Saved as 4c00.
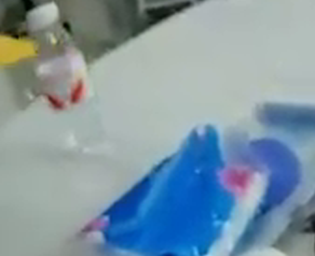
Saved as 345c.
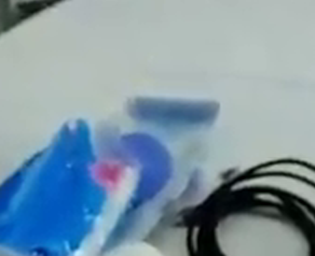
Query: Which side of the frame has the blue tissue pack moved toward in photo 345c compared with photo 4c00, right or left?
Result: left
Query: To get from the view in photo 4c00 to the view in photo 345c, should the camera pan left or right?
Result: right
